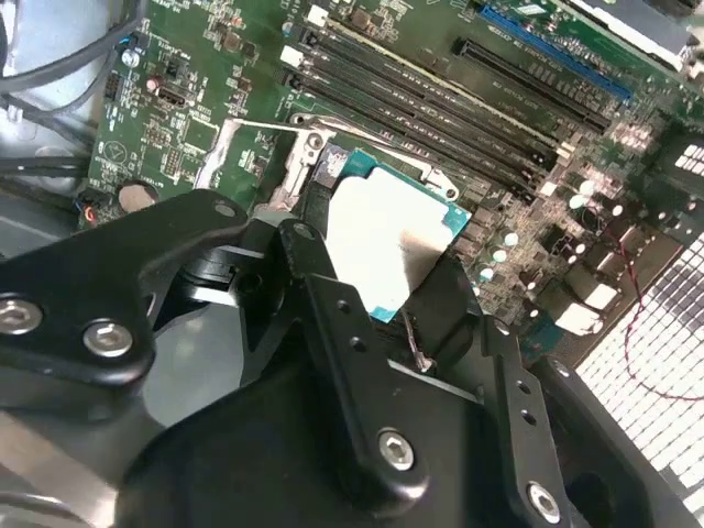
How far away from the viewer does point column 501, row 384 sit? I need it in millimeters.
92 millimeters
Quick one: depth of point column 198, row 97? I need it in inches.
8.9 inches
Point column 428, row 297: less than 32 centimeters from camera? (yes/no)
yes
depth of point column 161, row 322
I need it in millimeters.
92 millimeters
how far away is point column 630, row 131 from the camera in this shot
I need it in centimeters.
23.9 centimeters
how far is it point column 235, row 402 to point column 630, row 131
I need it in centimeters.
26.1 centimeters
